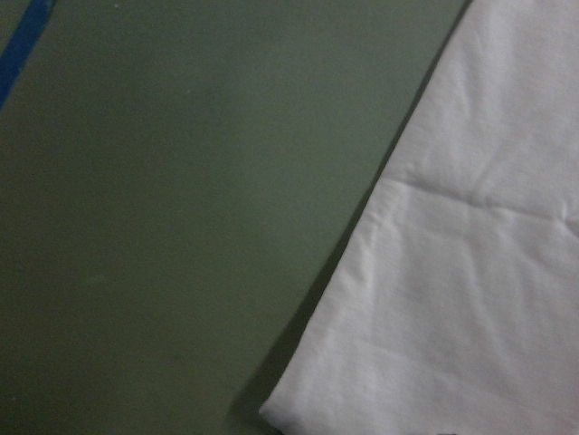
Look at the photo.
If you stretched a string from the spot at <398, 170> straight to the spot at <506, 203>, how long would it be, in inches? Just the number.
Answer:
1.9
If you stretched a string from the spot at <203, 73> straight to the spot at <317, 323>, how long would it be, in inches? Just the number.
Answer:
4.5
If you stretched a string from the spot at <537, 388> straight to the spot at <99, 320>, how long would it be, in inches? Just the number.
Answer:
7.1
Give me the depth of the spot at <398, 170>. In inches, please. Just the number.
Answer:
7.0
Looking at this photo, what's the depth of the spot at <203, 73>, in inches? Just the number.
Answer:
7.0
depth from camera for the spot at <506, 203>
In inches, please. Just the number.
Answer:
7.0
